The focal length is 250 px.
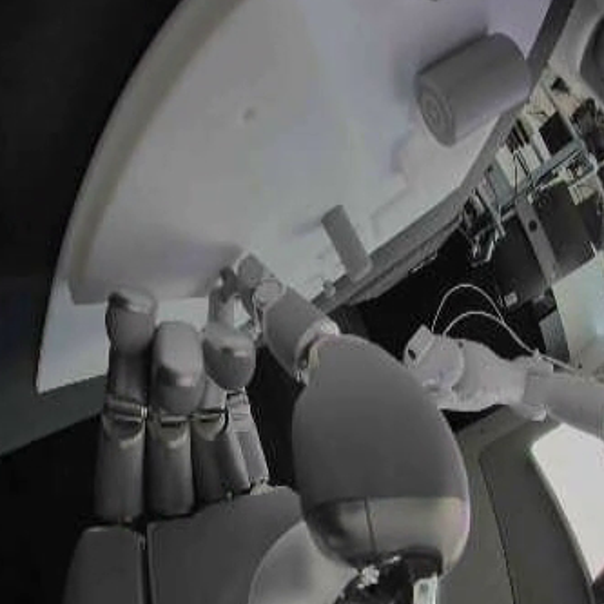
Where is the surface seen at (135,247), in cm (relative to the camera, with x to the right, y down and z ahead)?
(-5.8, -1.7, 7.3)

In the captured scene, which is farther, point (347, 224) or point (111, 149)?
point (347, 224)

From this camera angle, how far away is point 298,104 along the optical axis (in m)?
0.07

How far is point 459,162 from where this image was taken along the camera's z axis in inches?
9.24

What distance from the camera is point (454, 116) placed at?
9.0 centimetres

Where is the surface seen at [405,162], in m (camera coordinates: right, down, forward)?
(0.080, -0.087, 0.174)

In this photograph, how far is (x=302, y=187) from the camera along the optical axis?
11.5 cm

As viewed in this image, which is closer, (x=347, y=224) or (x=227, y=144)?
(x=227, y=144)

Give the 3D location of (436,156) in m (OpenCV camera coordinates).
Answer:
(0.121, -0.106, 0.193)

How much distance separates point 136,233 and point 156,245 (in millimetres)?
12

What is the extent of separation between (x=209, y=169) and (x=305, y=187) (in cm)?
5.6

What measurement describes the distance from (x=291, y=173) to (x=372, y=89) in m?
0.05

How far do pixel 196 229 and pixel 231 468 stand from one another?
0.08 metres

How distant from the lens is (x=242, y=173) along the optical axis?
3.23 inches

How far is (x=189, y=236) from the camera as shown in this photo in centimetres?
9.0

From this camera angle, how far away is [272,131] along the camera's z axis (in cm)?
7.6

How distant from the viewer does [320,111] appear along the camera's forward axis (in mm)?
82

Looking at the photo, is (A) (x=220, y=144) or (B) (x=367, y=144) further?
(B) (x=367, y=144)

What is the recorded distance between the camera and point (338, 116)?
0.09 m

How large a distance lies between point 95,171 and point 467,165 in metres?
0.36

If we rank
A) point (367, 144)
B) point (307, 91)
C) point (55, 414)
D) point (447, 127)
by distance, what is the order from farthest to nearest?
point (55, 414)
point (367, 144)
point (447, 127)
point (307, 91)

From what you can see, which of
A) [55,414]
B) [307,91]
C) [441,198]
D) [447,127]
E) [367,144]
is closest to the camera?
[307,91]

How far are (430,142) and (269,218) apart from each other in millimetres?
144
